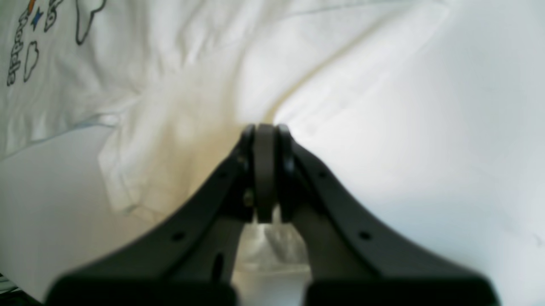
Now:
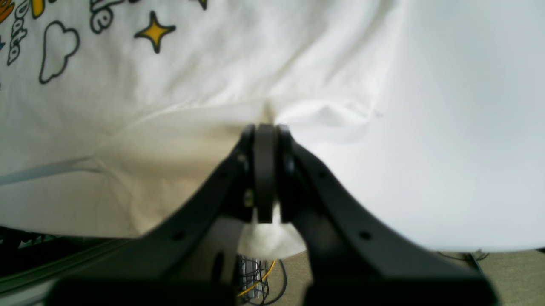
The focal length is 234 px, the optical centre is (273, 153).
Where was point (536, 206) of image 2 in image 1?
out of view
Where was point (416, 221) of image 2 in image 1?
out of view
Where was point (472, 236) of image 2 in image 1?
out of view
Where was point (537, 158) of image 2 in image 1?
out of view
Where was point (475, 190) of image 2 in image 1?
out of view
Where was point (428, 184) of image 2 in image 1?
out of view
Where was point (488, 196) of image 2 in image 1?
out of view
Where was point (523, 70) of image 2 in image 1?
out of view
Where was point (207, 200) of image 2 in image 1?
on the gripper
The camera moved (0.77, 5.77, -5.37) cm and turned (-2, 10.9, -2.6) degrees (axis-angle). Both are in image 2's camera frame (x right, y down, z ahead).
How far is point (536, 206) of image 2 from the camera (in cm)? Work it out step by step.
Match in image 1: out of view, so can't triangulate
Estimated depth ≈ 12.6 cm
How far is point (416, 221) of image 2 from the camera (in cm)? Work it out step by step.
Match in image 1: out of view, so can't triangulate
Estimated depth ≈ 13.7 cm
